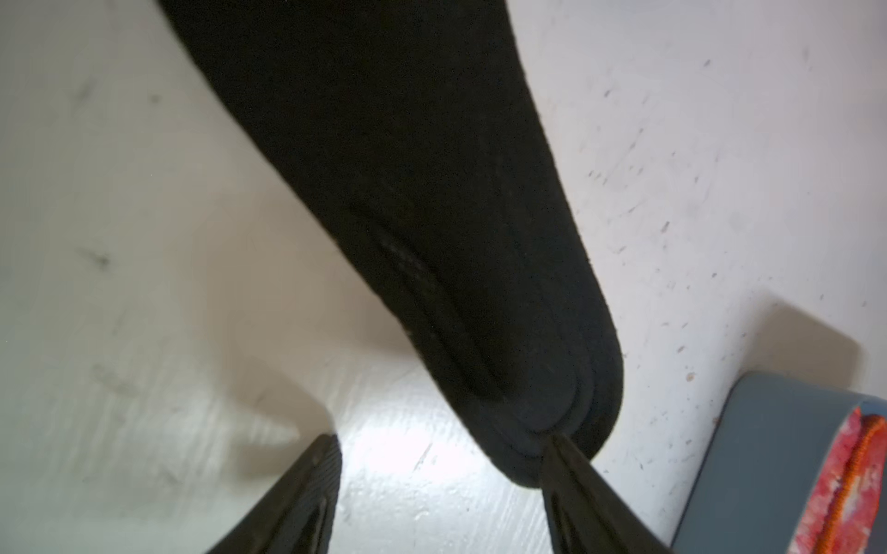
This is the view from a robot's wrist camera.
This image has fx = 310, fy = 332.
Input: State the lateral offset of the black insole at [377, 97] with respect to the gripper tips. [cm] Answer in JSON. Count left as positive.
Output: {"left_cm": 1.8}
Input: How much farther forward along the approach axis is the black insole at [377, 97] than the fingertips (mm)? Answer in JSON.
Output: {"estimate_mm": 32}
